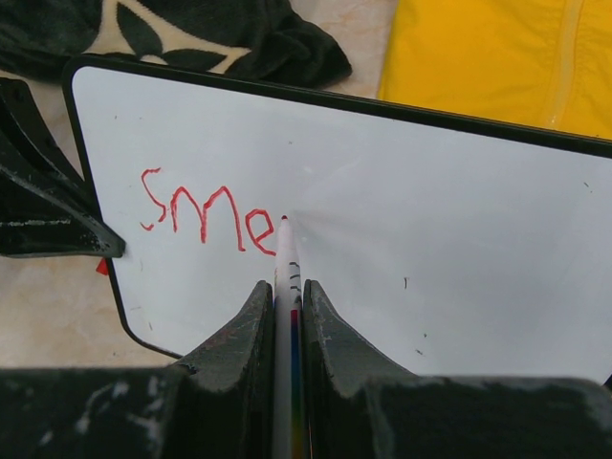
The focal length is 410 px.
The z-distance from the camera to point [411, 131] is 0.17 m.
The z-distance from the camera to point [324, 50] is 0.41 m.
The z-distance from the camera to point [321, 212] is 0.20 m.
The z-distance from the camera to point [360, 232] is 0.20 m.
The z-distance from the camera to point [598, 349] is 0.19 m.
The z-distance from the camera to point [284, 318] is 0.11 m.
